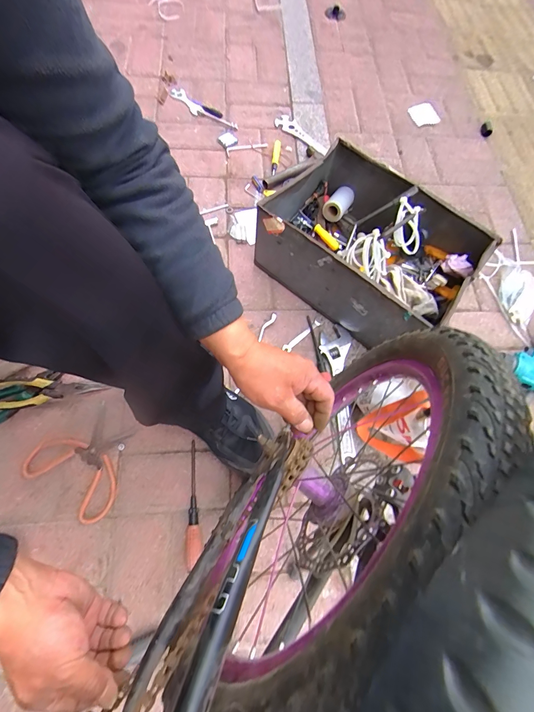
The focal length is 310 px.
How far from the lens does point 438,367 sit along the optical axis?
0.276 meters

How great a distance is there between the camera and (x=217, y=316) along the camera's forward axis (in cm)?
33.7

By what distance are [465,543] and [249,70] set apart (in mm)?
1298

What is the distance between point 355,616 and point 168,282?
0.967ft

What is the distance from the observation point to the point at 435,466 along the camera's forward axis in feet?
0.623

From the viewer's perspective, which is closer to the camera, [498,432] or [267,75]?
[498,432]

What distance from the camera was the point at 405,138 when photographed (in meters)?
0.961

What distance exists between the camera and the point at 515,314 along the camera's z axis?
0.726 meters

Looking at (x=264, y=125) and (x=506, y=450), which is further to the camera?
(x=264, y=125)

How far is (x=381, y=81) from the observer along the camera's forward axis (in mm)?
1020

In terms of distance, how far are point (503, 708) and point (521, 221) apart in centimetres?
105.4

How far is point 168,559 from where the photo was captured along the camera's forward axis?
518mm

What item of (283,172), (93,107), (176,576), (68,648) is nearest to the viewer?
(93,107)

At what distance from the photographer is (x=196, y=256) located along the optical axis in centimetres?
31.4

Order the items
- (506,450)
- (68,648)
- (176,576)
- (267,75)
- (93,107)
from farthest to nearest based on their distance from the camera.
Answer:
1. (267,75)
2. (176,576)
3. (68,648)
4. (93,107)
5. (506,450)

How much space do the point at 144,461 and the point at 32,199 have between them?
47.6 centimetres

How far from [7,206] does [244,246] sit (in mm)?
601

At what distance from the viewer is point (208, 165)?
876 millimetres

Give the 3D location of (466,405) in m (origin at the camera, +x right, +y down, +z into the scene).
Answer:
(0.131, 0.033, 0.206)

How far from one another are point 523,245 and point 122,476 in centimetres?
108.6

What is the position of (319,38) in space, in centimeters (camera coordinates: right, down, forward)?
(18.5, -112.3, 110.8)

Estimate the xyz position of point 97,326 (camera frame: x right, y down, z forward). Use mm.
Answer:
(-141, -25, 261)

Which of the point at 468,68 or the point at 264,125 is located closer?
the point at 264,125
